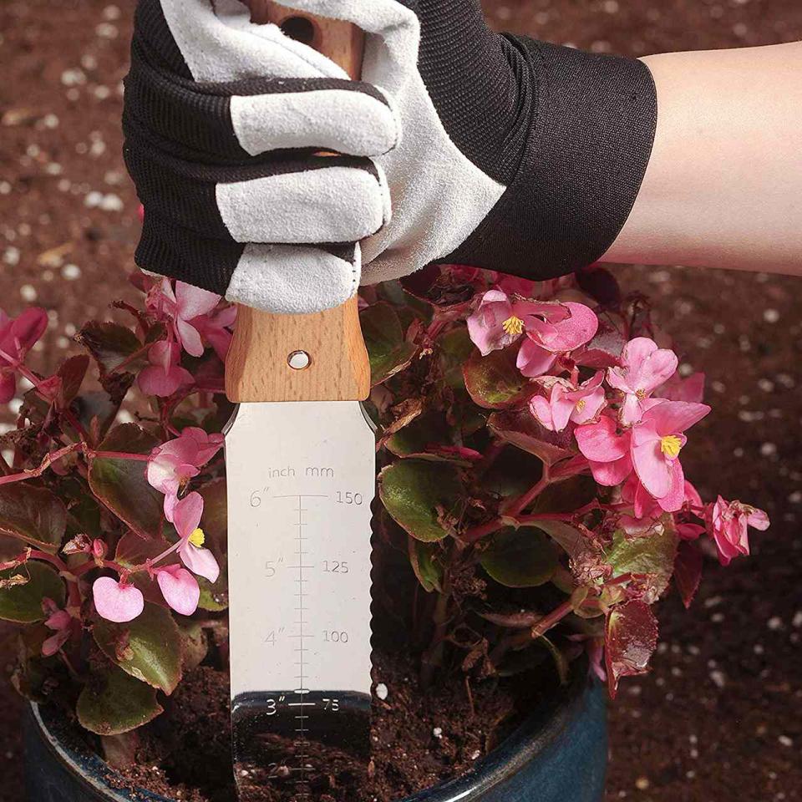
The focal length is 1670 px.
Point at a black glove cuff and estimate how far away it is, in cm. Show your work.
Location: (571, 164)
Edge pixels: (525, 276), (616, 56)
Apparent span = √((616 − 525)² + (276 − 56)²) = 238 px
Real span ≈ 8.7 cm
Distance = focal length × real span ÷ apparent span = 1670 × 8.7 ÷ 238 = 61.0 cm
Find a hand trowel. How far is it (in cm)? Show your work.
Location: (302, 522)
Edge pixels: (296, 797), (307, 19)
Apparent span = √((307 − 296)² + (797 − 19)²) = 778 px
Real span ≈ 28.5 cm
Distance = focal length × real span ÷ apparent span = 1670 × 28.5 ÷ 778 = 61.2 cm
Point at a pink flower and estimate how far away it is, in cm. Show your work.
Location: (664, 449)
Edge pixels: (662, 508), (670, 401)
Apparent span = √((670 − 662)² + (508 − 401)²) = 107 px
Real span ≈ 3.7 cm
Distance = focal length × real span ÷ apparent span = 1670 × 3.7 ÷ 107 = 57.7 cm
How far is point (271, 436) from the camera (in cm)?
59.6
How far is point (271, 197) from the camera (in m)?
0.54
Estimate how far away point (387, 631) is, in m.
0.71
